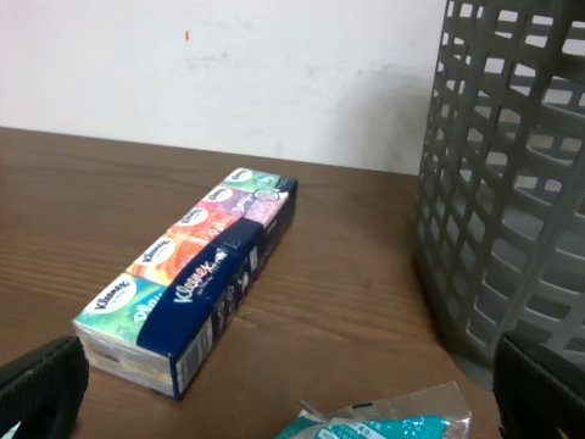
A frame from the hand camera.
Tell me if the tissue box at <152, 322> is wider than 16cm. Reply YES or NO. NO
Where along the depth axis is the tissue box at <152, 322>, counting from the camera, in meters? Approx. 0.252m
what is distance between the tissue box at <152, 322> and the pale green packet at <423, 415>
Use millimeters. Approx. 164mm
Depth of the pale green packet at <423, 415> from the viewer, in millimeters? Approx. 182mm
